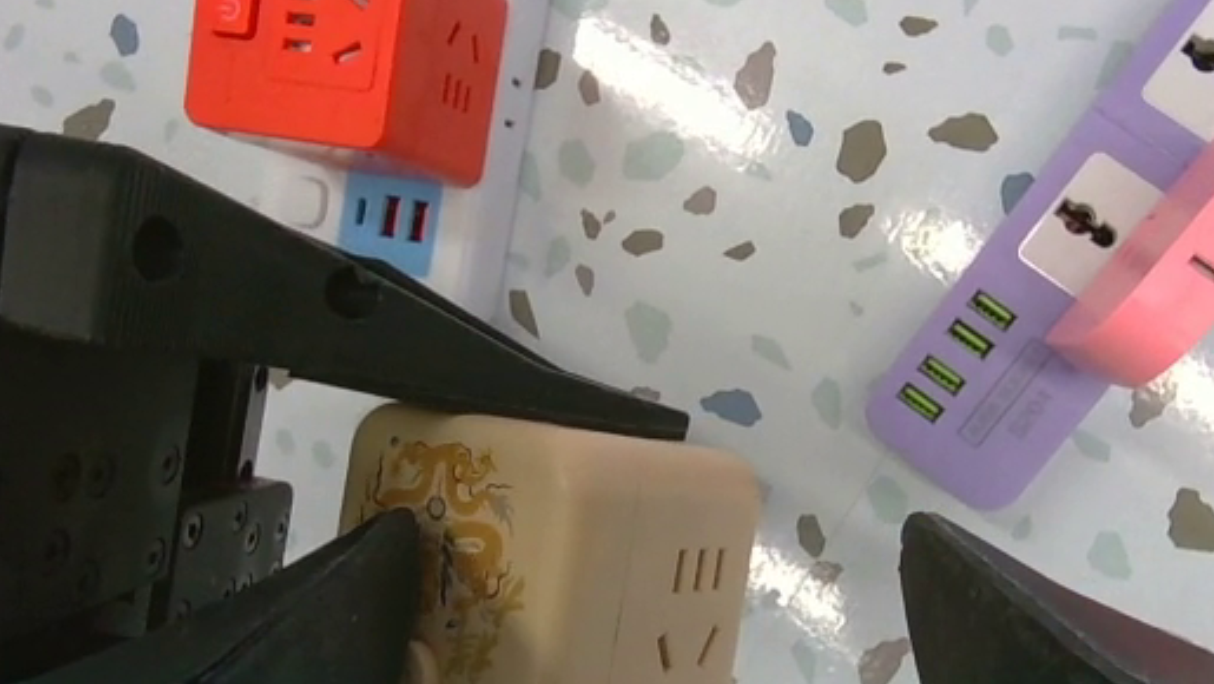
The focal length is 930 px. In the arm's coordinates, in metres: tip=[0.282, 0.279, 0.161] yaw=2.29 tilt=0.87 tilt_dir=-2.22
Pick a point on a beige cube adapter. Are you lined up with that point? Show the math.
Beige cube adapter: at (585, 553)
Spot straight below the gripper: (662, 535)
Error right in the image ≈ -0.009 m
Error up in the image ≈ -0.001 m
Image right, in the arm's axes = (cos(yaw), sin(yaw)) = (cos(2.29), sin(2.29)) = (-0.659, 0.752)
Image up, in the arm's axes = (-sin(yaw), cos(yaw)) = (-0.752, -0.659)
Move = error right * image right + error up * image up = -0.009 * (-0.659, 0.752) + (-0.001) * (-0.752, -0.659) = (0.007, -0.006) m
New position = tip + move = (0.282, 0.279) + (0.007, -0.006) = (0.289, 0.273) m
Distance to move = sqrt(0.007^2 + (-0.006)^2) = 0.009 m
Lined up (within 0.02 m)? 0.009 < 0.02, so yes
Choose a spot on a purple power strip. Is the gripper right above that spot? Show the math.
Purple power strip: at (977, 421)
Spot straight below the gripper: (662, 535)
Error right in the image ≈ 0.058 m
Error up in the image ≈ 0.016 m
Image right, in the arm's axes = (cos(yaw), sin(yaw)) = (cos(2.29), sin(2.29)) = (-0.659, 0.752)
Image up, in the arm's axes = (-sin(yaw), cos(yaw)) = (-0.752, -0.659)
Move = error right * image right + error up * image up = 0.058 * (-0.659, 0.752) + 0.016 * (-0.752, -0.659) = (-0.050, 0.033) m
New position = tip + move = (0.282, 0.279) + (-0.050, 0.033) = (0.232, 0.312) m
Distance to move = sqrt((-0.050)^2 + 0.033^2) = 0.060 m
Lined up (within 0.02 m)? 0.060 >= 0.02, so no
